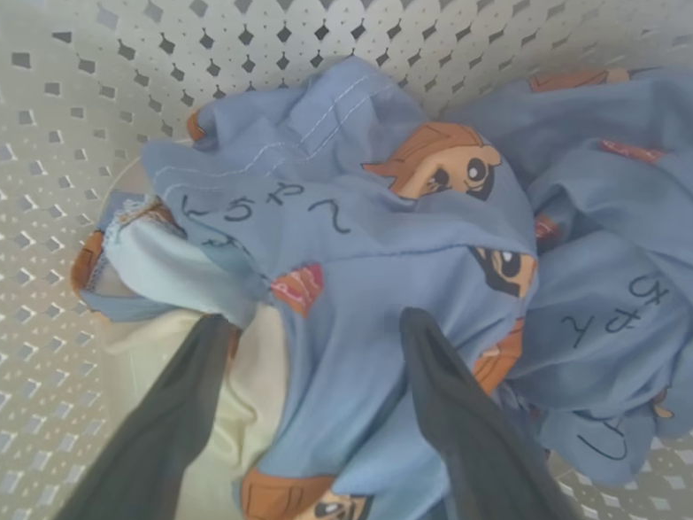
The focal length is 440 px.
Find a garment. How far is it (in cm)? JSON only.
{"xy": [651, 158], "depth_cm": 13.4}
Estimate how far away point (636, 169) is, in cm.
13.7
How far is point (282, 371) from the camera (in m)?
0.11
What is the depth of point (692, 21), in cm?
14.0
